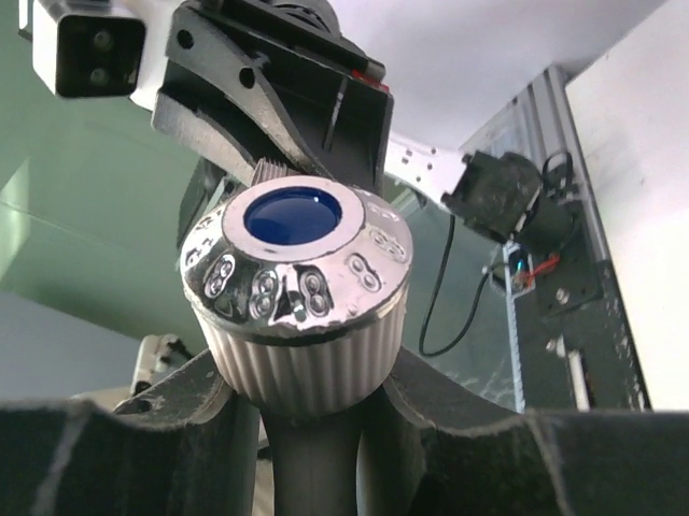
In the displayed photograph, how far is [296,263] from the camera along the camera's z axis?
6.4 cm

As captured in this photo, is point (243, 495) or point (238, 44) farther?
point (238, 44)

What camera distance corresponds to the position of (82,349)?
5.535 feet

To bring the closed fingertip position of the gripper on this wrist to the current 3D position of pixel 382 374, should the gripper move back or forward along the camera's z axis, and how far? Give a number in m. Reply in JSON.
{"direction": "back", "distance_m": 0.064}

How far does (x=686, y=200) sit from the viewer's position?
444 millimetres

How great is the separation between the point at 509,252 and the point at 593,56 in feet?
1.104

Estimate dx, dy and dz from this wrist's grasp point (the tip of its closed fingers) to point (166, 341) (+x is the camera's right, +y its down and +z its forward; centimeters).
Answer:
(-39.9, 17.5, 89.4)

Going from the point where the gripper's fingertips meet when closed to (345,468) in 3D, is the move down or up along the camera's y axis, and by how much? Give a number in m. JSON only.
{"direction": "down", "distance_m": 0.023}

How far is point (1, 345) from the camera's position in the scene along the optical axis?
1.598 meters

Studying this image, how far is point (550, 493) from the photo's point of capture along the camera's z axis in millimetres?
32

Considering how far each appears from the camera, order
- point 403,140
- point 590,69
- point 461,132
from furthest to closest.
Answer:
point 461,132 → point 590,69 → point 403,140

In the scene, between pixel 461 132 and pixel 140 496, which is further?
pixel 461 132

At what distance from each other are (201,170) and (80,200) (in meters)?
0.839

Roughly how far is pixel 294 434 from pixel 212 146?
154 mm

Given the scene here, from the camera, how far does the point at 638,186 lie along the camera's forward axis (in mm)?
496

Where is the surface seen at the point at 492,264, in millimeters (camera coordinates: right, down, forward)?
(198, 9, 638)

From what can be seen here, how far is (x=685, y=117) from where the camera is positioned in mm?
483

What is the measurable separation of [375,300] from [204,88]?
171 millimetres

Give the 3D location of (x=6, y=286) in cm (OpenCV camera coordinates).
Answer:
(-132.0, 11.2, 171.7)

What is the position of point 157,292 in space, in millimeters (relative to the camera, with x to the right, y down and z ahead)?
(-688, 129, 1662)

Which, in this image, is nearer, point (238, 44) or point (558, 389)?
point (238, 44)

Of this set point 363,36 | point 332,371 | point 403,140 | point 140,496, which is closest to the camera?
point 140,496

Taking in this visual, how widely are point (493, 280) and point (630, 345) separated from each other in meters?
0.204

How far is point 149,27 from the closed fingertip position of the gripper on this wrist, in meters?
0.156

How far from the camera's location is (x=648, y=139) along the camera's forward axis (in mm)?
511

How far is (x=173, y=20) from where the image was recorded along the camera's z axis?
0.599 ft

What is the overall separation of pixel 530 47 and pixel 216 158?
0.654 m
